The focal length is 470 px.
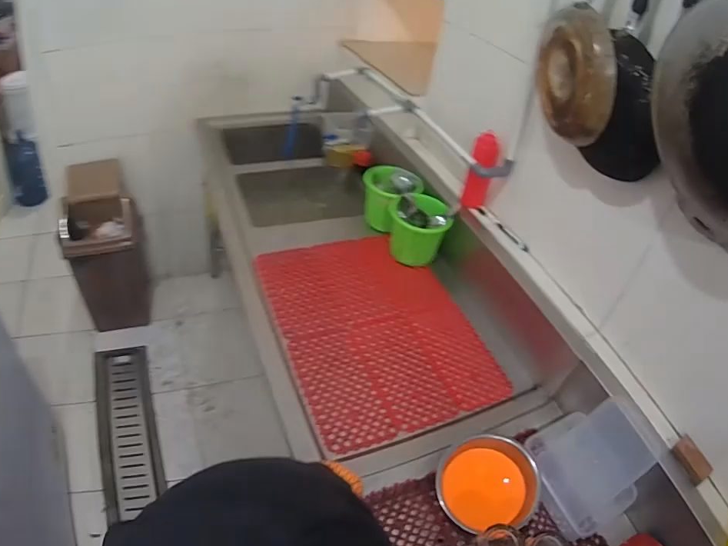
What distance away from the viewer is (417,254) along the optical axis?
1259mm

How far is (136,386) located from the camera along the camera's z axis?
6.012ft

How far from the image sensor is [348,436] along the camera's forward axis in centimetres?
89.3

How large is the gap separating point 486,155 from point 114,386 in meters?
1.72

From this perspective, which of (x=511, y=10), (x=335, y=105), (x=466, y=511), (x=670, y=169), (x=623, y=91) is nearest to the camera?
(x=670, y=169)

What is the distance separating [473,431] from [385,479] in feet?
0.71

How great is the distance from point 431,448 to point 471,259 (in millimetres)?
522

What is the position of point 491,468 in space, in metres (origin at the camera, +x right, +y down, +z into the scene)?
(0.233, 0.357, 0.784)

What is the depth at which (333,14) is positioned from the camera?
5.655 feet

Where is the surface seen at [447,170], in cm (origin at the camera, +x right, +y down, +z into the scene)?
(25.9, -31.2, 141.7)

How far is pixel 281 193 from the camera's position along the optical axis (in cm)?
152.7

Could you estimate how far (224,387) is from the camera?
1.92 meters

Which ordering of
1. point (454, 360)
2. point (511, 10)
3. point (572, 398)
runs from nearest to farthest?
point (572, 398)
point (454, 360)
point (511, 10)

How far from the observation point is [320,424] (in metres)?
0.91

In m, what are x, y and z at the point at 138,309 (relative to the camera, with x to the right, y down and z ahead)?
(-1.078, 0.196, 2.098)

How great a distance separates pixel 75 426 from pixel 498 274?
172.3 centimetres

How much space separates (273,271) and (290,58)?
103.5 centimetres

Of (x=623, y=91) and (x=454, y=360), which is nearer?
(x=623, y=91)

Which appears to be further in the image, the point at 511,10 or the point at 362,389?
the point at 511,10

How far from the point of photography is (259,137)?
1600mm

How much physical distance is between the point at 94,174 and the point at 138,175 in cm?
25.7

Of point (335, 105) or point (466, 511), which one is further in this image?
point (335, 105)

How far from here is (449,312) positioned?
1.19 metres
